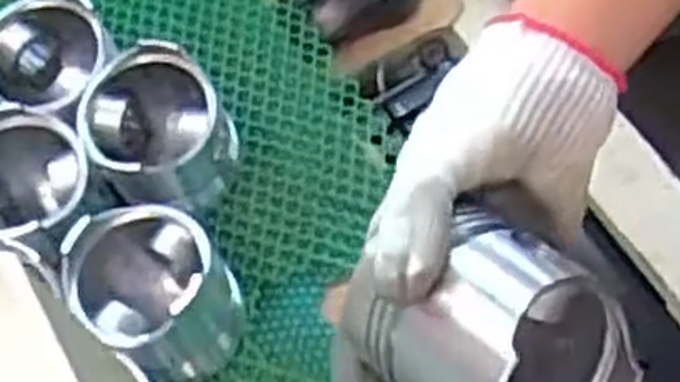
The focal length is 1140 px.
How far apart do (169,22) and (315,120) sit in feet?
0.388

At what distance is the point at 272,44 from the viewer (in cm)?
72.4

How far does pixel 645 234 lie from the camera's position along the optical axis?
72.9 centimetres

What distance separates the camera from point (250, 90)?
702 mm

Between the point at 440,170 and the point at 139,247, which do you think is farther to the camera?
the point at 139,247

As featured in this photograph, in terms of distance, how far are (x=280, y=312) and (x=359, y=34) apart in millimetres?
232

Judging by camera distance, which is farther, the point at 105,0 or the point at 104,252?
the point at 105,0

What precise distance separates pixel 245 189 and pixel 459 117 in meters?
0.272

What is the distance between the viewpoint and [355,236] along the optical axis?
0.658 metres

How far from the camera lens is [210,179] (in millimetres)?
668

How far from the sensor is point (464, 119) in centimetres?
42.5

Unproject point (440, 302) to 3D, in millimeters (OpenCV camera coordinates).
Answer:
(35, 39, 399)

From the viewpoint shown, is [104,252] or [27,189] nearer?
[104,252]

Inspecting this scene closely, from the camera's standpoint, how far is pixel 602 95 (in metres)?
0.453

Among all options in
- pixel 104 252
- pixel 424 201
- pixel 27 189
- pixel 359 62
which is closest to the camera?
pixel 424 201

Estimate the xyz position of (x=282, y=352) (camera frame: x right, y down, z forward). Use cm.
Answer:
(-3.1, 8.7, 62.7)

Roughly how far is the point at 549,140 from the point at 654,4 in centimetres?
8.0

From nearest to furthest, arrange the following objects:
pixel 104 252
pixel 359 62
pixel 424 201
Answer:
pixel 424 201
pixel 104 252
pixel 359 62

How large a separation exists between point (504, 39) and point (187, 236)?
0.224 metres

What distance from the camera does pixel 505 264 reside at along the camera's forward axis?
0.392 metres

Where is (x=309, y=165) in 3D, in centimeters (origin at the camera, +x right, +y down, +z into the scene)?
(-1.8, -1.5, 67.9)

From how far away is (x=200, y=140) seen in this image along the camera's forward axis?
618 millimetres

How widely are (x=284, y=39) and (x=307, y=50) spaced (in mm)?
17
